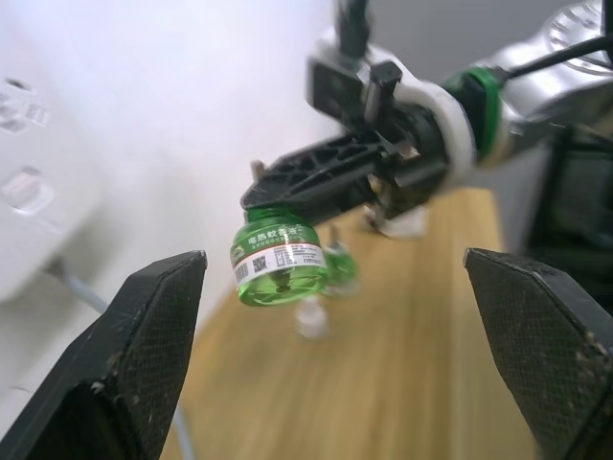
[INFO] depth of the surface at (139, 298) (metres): 0.07
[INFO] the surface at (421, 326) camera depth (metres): 0.35
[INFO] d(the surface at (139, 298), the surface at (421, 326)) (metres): 0.32
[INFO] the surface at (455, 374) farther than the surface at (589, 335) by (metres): 0.24
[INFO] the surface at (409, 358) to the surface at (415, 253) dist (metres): 0.16
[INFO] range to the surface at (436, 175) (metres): 0.20
